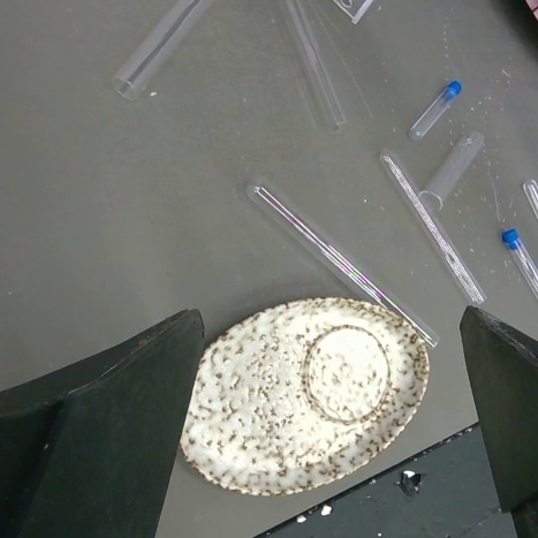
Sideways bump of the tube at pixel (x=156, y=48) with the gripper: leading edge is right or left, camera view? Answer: left
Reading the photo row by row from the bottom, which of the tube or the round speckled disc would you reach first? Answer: the round speckled disc
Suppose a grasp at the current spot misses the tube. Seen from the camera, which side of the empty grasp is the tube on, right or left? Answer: left
